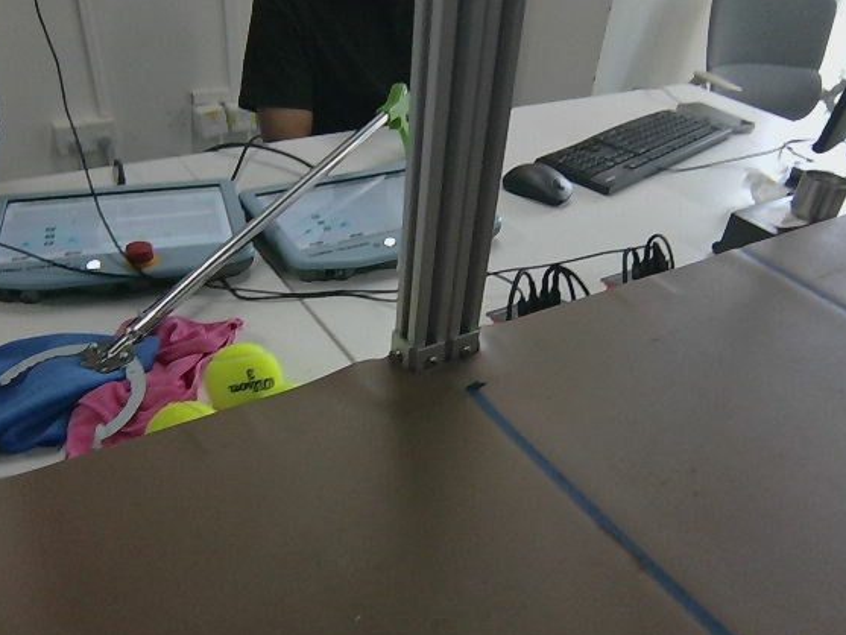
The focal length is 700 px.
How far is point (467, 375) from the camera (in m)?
0.572
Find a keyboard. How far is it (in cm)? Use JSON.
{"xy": [625, 155], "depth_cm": 124.3}
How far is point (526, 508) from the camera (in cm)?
46.4
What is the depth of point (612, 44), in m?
2.217
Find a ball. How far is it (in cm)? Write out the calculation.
Location: (175, 410)
Endpoints: (147, 422), (205, 404)
Span in the image = √((205 − 147)² + (422 − 404)²) = 61 px
True span ≈ 4.8 cm
Distance from the camera = focal length × true span ÷ span in the image = 700 × 4.8 ÷ 61 = 55.1 cm
